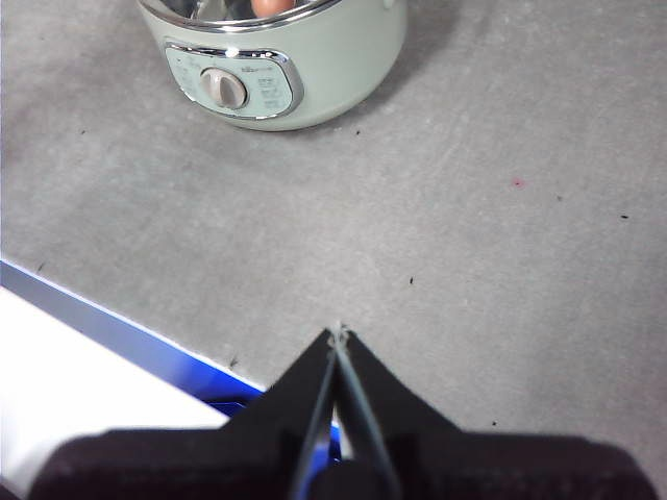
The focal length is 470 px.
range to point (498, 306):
375 mm
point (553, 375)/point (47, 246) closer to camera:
point (553, 375)
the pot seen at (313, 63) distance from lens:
383 mm
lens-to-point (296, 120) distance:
436 mm
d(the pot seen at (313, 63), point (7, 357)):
356 mm
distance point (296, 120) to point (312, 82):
46 mm
